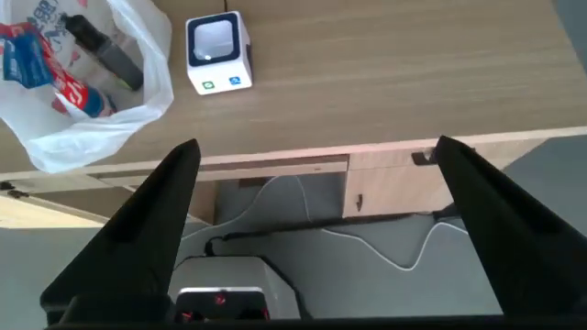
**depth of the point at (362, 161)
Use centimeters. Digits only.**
55.2

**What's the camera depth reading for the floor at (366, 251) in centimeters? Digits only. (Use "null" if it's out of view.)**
109.5

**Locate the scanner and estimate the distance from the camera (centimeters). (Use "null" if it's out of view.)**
(218, 53), 47.9 cm

